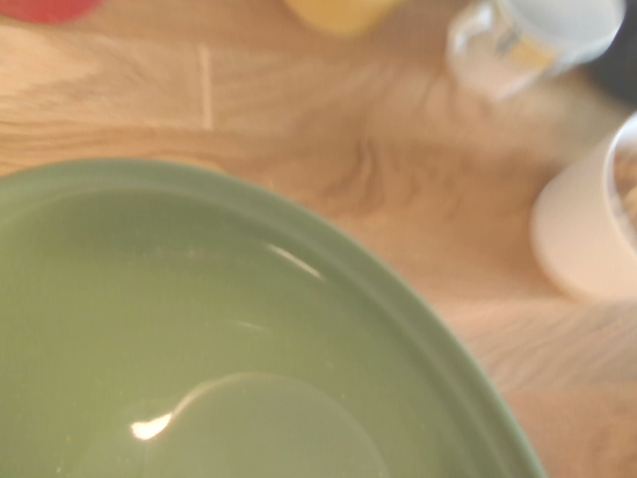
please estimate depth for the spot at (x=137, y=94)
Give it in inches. 14.2
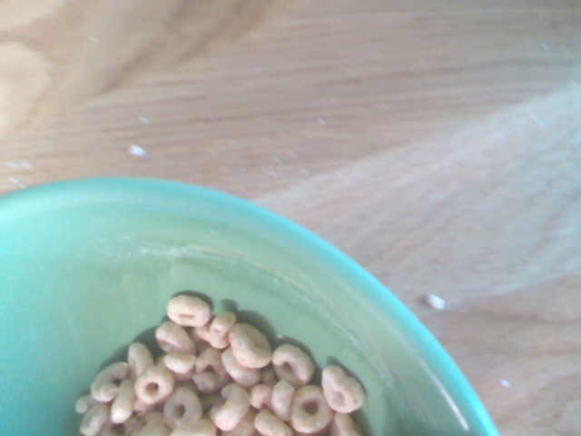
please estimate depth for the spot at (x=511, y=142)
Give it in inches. 6.4
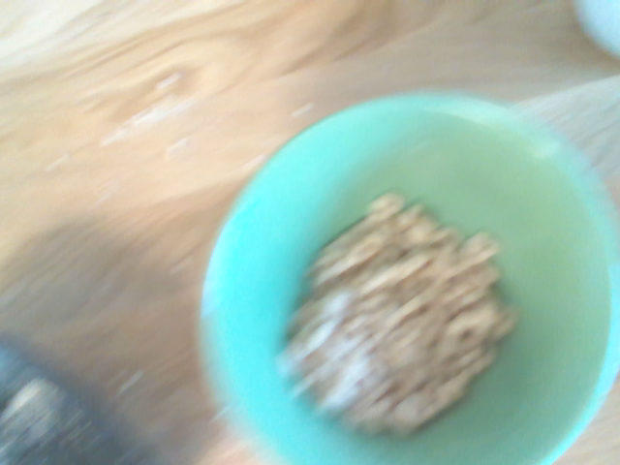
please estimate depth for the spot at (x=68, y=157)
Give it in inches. 12.6
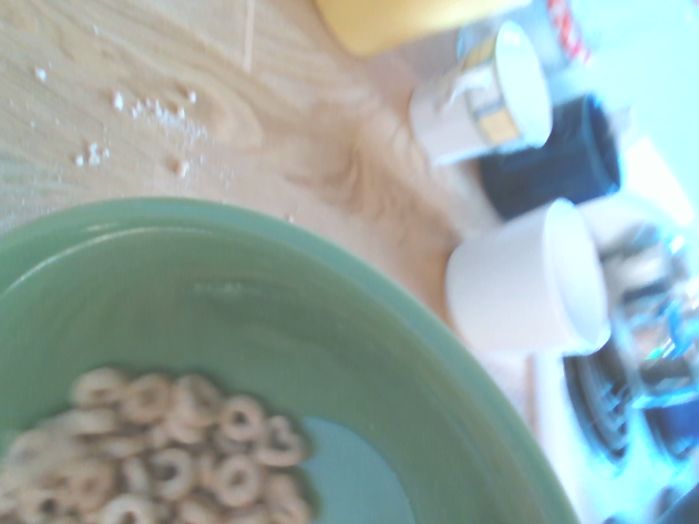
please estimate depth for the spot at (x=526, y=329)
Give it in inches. 16.7
